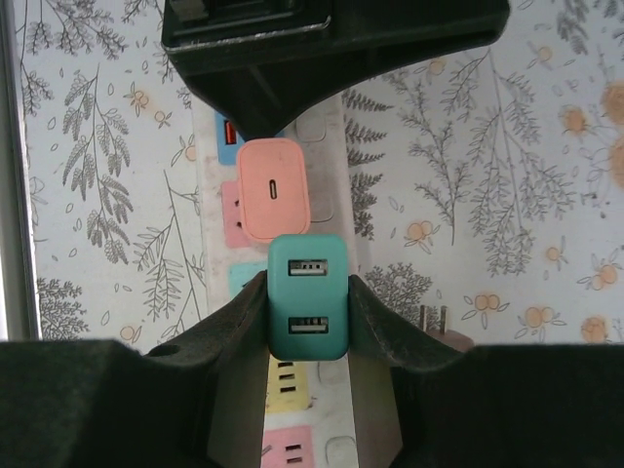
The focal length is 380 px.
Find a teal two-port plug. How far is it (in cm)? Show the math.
Pixel: (308, 265)
Edge pixels: (307, 235), (308, 359)
Span in the image = √((308 − 307)² + (359 − 235)²) = 124 px
Actual span ≈ 3.9 cm
Depth = focal length × actual span ÷ span in the image = 380 × 3.9 ÷ 124 = 12.0 cm
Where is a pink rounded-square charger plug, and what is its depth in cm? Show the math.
Pixel: (274, 204)
Edge pixels: (239, 193), (307, 187)
Span in the image = √((307 − 239)² + (193 − 187)²) = 68 px
Actual span ≈ 2.7 cm
Depth = focal length × actual span ÷ span in the image = 380 × 2.7 ÷ 68 = 15.1 cm
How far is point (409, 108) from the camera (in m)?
0.24
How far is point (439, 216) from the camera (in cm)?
23.8
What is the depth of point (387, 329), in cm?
8.9
